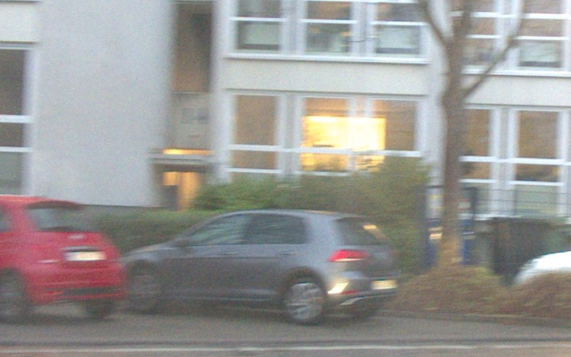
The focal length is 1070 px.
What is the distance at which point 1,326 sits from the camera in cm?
1304

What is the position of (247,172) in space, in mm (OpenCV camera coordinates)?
(-882, -130, 25979)

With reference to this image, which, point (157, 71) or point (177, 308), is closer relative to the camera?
point (177, 308)

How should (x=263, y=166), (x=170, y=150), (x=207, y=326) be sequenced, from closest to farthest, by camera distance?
(x=207, y=326)
(x=170, y=150)
(x=263, y=166)

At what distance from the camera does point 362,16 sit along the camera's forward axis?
89.9 ft

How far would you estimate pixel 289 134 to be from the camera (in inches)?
1302

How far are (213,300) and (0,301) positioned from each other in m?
2.84

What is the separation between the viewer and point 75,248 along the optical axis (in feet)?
44.9

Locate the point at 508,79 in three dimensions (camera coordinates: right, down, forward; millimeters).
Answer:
(5917, -2509, 28211)

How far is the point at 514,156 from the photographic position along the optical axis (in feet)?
92.5

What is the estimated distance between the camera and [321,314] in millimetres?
13989

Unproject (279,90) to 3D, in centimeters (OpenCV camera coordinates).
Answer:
(-16, -213, 2769)

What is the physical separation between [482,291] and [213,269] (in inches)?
163

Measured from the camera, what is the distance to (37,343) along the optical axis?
11657 mm

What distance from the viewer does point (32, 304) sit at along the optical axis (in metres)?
13.3

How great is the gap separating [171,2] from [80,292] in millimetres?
16048

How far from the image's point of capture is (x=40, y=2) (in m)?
21.4

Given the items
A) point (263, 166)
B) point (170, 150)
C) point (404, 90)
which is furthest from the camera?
point (263, 166)

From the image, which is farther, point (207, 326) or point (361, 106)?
point (361, 106)

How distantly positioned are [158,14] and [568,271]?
15.0 metres

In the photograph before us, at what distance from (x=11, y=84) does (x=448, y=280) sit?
16910 millimetres

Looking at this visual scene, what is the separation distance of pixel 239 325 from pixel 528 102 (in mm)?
16642

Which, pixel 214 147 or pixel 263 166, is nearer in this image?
pixel 214 147
